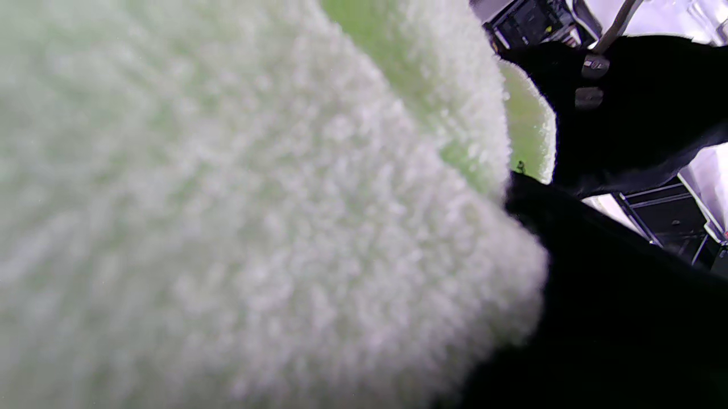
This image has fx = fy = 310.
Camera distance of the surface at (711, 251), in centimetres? 286.2 cm
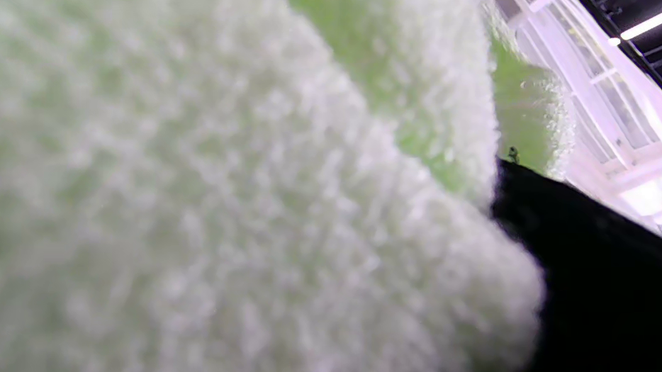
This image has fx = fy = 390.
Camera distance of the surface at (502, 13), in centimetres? 79.5 cm
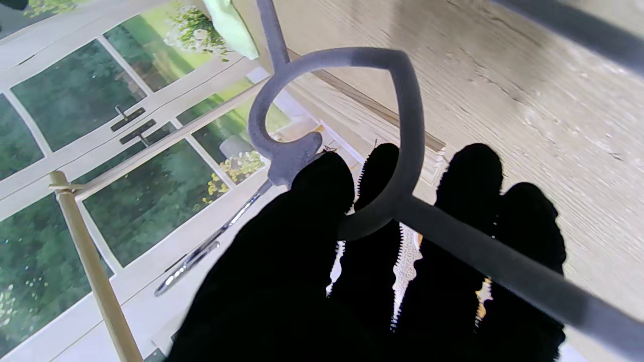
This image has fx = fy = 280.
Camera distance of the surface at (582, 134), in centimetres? 16.6 cm
